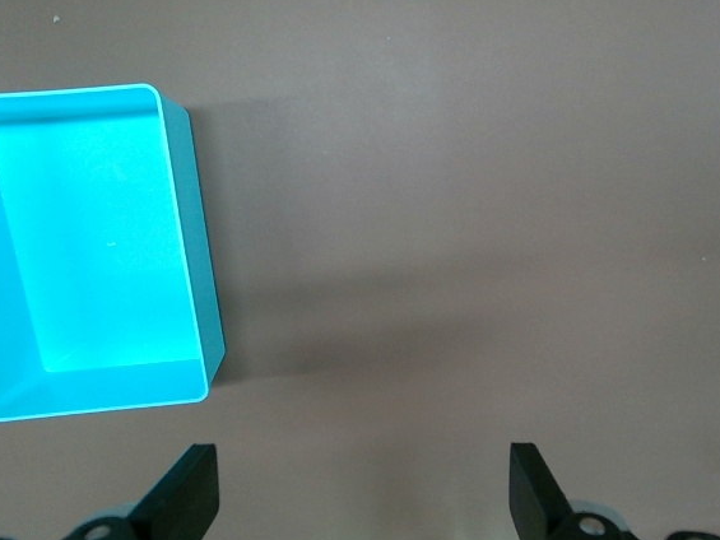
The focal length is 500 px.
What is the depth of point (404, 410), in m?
0.646
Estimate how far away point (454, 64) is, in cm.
56.1
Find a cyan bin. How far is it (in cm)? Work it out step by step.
Pixel: (195, 247)
Edges: (84, 88), (106, 410)
Size in the image = √((106 − 84)² + (410 − 88)²) = 323 px
True size ≈ 32.4 cm
Distance = focal length × true size ÷ size in the image = 500 × 32.4 ÷ 323 = 50.2 cm
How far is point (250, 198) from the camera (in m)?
0.578
